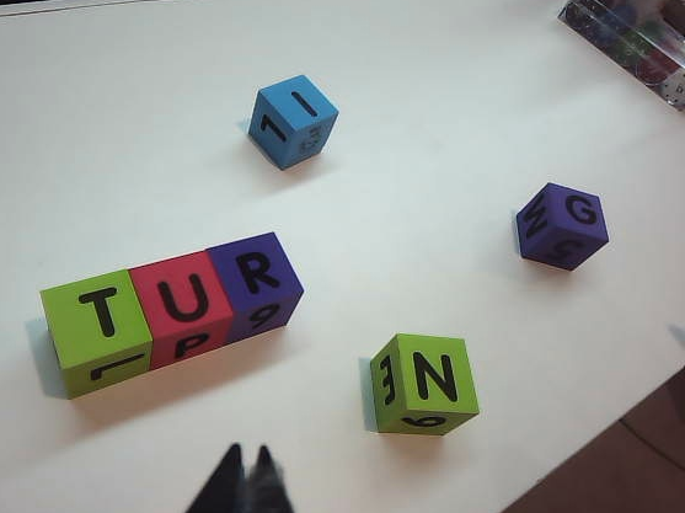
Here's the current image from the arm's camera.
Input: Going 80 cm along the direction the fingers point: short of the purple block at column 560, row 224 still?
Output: No
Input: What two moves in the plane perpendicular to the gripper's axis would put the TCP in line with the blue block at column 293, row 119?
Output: 0.2 cm left / 5.3 cm down
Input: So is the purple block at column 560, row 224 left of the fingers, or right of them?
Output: Right
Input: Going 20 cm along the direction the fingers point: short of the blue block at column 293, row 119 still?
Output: Yes
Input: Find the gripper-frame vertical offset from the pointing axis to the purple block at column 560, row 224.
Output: 13.4 cm down
